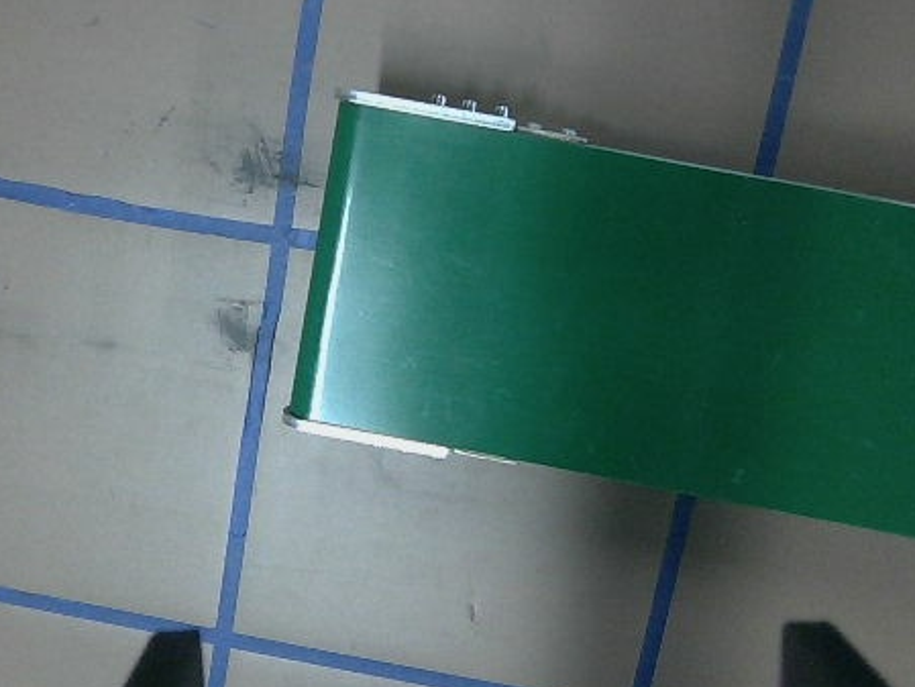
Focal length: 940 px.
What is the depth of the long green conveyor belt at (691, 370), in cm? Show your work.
Real size: about 14.6 cm
Endpoints: (669, 490), (728, 173)
Size in pixels = sqrt((728 - 669)^2 + (490 - 173)^2) = 322 px
Distance from the camera = focal length * real size / size in pixels = 940 * 14.6 / 322 = 42.6 cm
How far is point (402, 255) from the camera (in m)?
0.429
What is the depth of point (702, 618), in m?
0.521
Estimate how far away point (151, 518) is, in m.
0.534
